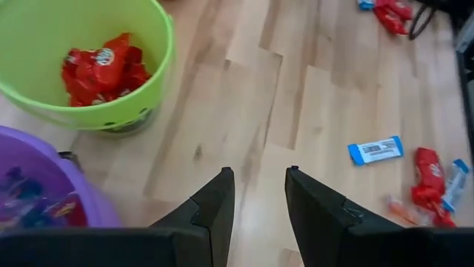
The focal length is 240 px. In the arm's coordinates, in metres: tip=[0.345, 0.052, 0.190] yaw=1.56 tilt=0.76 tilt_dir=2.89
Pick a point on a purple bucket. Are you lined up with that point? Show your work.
Purple bucket: at (17, 150)
Going straight down, the gripper lands at: (212, 212)
Offset right in the image ≈ -0.156 m
Offset up in the image ≈ 0.032 m
Image right, in the arm's axes = (cos(yaw), sin(yaw)) = (cos(1.56), sin(1.56)) = (0.011, 1.000)
Image up, in the arm's axes = (-sin(yaw), cos(yaw)) = (-1.000, 0.011)
Move = offset right · image right + offset up · image up = -0.156 · (0.011, 1.000) + 0.032 · (-1.000, 0.011) = (-0.034, -0.156) m
New position = tip + move = (0.345, 0.052) + (-0.034, -0.156) = (0.311, -0.104) m
Length of the move = √((-0.034)² + (-0.156)²) = 0.160 m
Lined up (within 0.02 m)? 0.160 ≥ 0.02, so no
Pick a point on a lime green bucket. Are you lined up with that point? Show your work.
Lime green bucket: at (47, 26)
Going straight down, the gripper lands at: (212, 212)
Offset right in the image ≈ -0.183 m
Offset up in the image ≈ 0.168 m
Image right, in the arm's axes = (cos(yaw), sin(yaw)) = (cos(1.56), sin(1.56)) = (0.011, 1.000)
Image up, in the arm's axes = (-sin(yaw), cos(yaw)) = (-1.000, 0.011)
Move = offset right · image right + offset up · image up = -0.183 · (0.011, 1.000) + 0.168 · (-1.000, 0.011) = (-0.170, -0.181) m
New position = tip + move = (0.345, 0.052) + (-0.170, -0.181) = (0.175, -0.129) m
Length of the move = √((-0.170)² + (-0.181)²) = 0.248 m
Lined up (within 0.02 m)? 0.248 ≥ 0.02, so no
